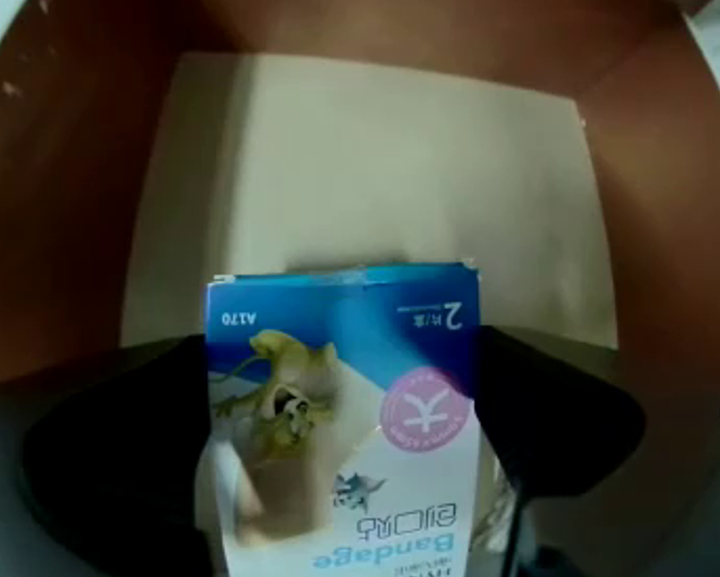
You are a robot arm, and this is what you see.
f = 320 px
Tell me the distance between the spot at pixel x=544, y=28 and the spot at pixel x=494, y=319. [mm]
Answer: About 166 mm
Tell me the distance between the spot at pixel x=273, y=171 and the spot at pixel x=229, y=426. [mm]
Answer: About 113 mm
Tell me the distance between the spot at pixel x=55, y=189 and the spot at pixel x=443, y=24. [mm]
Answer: About 192 mm
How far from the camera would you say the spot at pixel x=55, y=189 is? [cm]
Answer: About 7.6 cm
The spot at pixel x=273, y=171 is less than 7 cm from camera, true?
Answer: No
